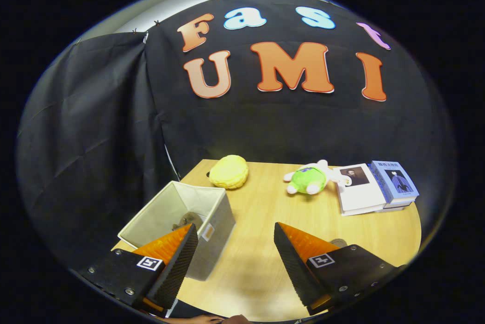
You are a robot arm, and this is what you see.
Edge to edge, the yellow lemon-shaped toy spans 150 mm.
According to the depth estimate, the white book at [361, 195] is 359 mm from the camera.
